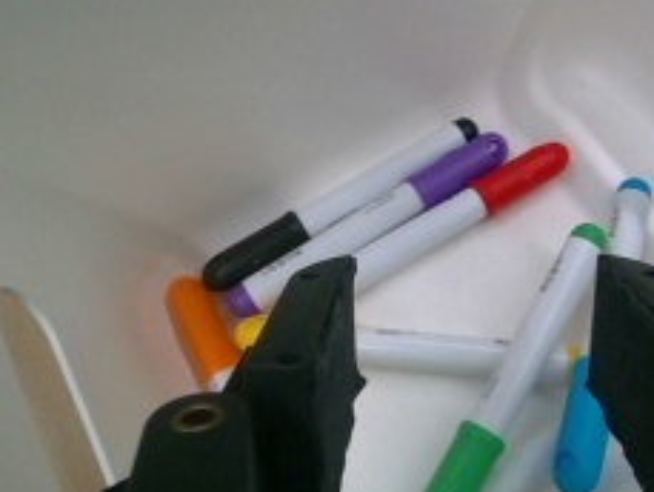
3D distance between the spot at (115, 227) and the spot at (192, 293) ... 39 mm
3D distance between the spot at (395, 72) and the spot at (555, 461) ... 160 mm
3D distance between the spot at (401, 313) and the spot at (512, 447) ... 67 mm
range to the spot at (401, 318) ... 248 mm
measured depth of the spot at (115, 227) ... 232 mm
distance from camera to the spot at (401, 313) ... 249 mm
